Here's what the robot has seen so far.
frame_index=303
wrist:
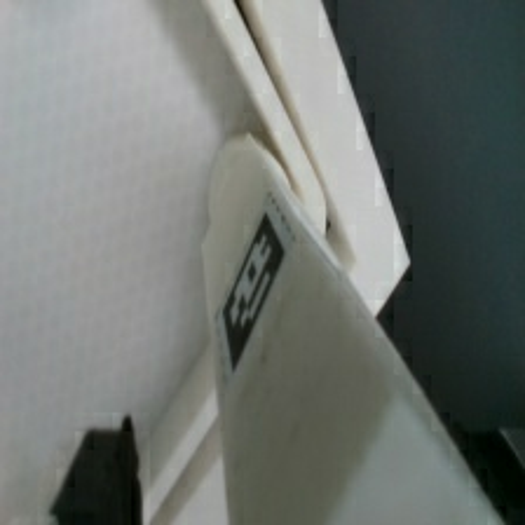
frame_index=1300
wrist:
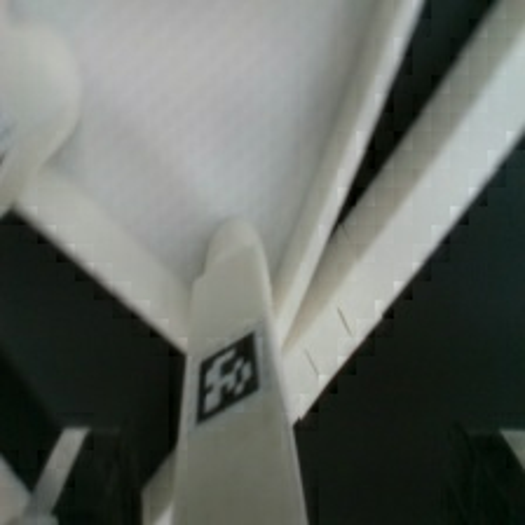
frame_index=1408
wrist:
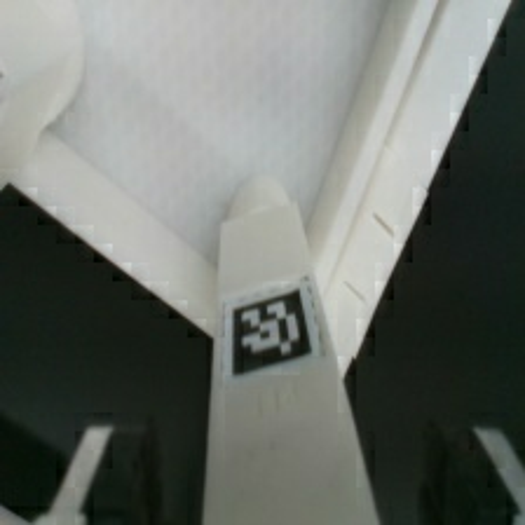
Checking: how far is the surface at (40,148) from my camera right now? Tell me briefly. Approximately 150 millimetres.
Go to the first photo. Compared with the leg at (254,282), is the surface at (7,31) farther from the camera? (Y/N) Y
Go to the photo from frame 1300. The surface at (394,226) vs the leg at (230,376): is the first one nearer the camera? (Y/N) N
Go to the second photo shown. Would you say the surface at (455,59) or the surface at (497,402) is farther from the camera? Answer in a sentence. The surface at (497,402), it's more distant.
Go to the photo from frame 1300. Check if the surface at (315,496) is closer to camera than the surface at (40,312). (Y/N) N
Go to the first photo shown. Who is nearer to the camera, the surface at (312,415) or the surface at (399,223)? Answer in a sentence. The closer one is the surface at (312,415).
